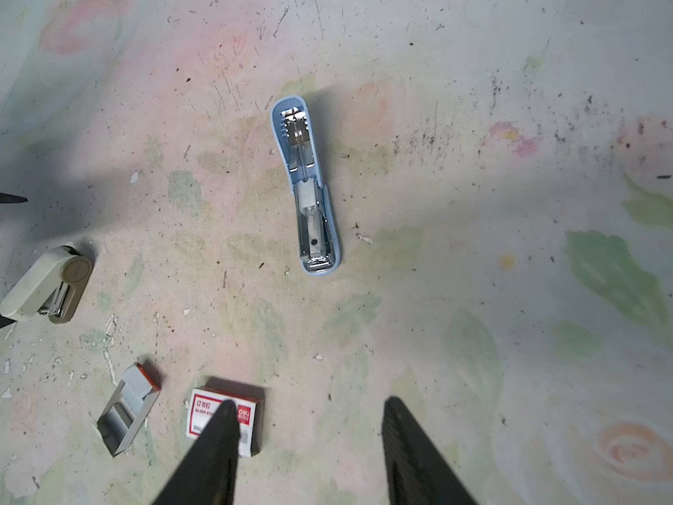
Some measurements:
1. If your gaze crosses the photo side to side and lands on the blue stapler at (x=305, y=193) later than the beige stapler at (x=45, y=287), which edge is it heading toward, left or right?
Right.
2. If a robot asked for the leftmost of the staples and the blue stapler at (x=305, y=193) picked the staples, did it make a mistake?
No.
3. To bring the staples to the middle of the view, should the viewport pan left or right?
Left.
